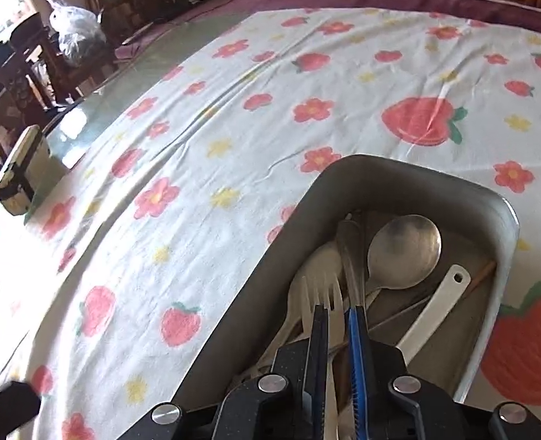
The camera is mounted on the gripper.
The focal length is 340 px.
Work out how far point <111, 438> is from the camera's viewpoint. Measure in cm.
19.7 centimeters

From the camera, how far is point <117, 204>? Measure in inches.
14.0 inches

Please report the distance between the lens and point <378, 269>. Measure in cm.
19.8 centimeters

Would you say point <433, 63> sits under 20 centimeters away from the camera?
no

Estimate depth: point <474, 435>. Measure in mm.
56 millimeters

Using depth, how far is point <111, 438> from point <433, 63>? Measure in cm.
49.3 centimeters

